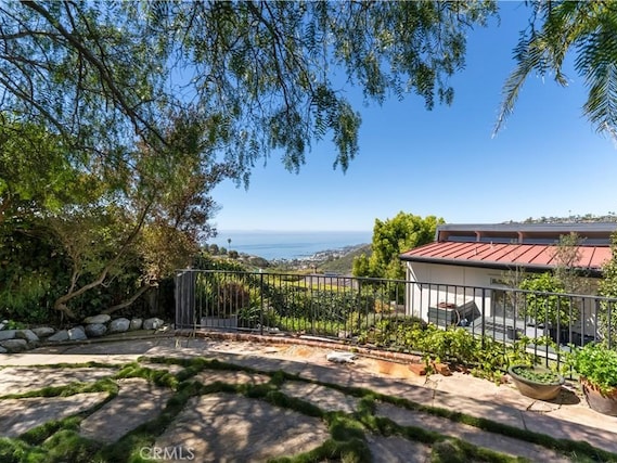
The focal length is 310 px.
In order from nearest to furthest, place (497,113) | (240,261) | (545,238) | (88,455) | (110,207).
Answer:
(88,455) → (497,113) → (110,207) → (545,238) → (240,261)

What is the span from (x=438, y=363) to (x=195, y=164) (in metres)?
3.60

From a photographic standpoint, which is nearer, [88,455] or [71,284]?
[88,455]

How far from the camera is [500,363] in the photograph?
3.72 m

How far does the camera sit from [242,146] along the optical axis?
2.42 metres

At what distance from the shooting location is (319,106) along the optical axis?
7.18 feet

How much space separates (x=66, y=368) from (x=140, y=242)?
3121 millimetres

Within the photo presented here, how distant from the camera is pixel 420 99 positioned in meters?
2.03

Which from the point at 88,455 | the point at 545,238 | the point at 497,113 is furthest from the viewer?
the point at 545,238

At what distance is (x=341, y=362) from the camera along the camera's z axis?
160 inches

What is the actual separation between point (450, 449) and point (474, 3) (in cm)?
267

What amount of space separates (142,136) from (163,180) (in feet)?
1.37

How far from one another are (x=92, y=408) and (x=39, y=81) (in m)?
2.74

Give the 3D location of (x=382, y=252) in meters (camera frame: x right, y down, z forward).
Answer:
(3.61, 1.01, 15.13)

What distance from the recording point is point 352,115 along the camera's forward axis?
2237 mm

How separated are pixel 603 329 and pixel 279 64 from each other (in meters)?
5.38

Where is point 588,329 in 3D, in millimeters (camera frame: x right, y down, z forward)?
(5623, 1963, 6188)

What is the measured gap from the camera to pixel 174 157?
8.72ft

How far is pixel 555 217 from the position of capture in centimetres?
1336

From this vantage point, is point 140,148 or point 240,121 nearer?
point 240,121

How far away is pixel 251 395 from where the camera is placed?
271 centimetres

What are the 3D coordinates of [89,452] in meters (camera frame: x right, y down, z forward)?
(-1.33, 1.35, 1.89)

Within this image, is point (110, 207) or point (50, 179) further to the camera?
point (110, 207)
